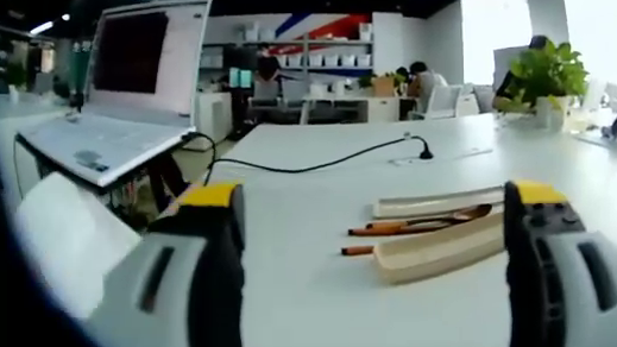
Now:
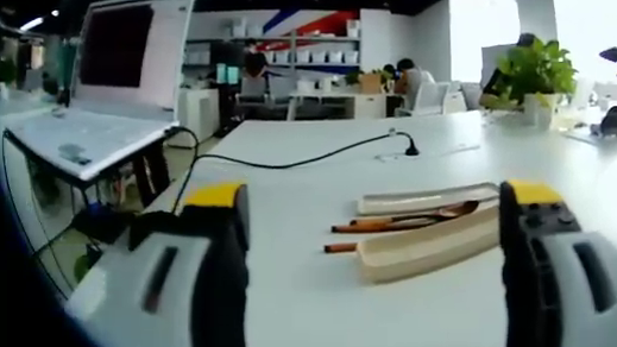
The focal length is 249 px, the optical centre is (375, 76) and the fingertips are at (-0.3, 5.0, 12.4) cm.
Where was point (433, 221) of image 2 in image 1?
[447, 224]
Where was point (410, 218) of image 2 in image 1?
[425, 221]
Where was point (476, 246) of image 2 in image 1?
[490, 248]
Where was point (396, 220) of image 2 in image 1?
[411, 223]
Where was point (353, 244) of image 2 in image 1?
[370, 247]
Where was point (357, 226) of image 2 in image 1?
[373, 229]
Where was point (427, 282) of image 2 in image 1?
[443, 283]
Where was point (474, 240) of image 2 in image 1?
[489, 242]
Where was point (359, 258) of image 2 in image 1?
[376, 260]
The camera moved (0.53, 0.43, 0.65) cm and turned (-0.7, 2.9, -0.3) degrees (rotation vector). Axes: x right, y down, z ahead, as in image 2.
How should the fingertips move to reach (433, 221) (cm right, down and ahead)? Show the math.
Same point in image 1: (447, 224)
Lens distortion: too large to triangulate
Depth by eye ≈ 29.3 cm
Right of the camera ≈ 7.9 cm
Down from the camera ≈ 19.9 cm
Offset = (right, down, depth) − fingertips = (7.9, 19.9, 29.3) − (-0.3, 5.0, 12.4) = (8.2, 14.9, 16.9) cm
Between the fingers? no
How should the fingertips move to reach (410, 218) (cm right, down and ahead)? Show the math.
Same point in image 1: (425, 221)
Lens distortion: too large to triangulate
Depth by eye ≈ 29.9 cm
Right of the camera ≈ 4.8 cm
Down from the camera ≈ 19.3 cm
Offset = (right, down, depth) − fingertips = (4.8, 19.3, 29.9) − (-0.3, 5.0, 12.4) = (5.1, 14.3, 17.5) cm
Between the fingers? no
